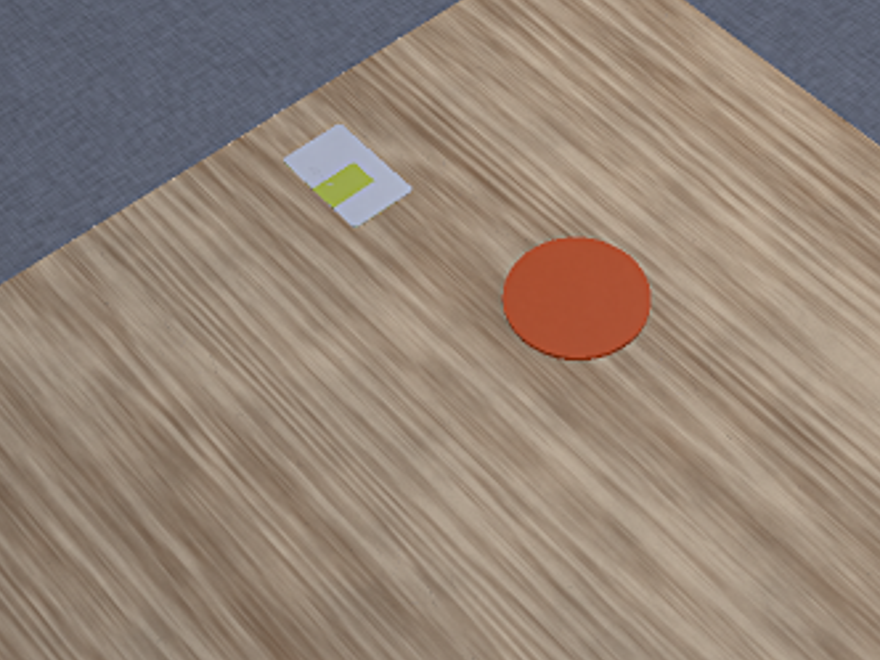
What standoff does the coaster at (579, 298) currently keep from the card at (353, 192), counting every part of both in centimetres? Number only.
10
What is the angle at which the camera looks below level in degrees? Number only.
55
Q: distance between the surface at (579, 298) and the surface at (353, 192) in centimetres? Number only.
19
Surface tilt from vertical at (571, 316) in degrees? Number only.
90
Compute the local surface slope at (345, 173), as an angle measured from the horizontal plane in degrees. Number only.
0
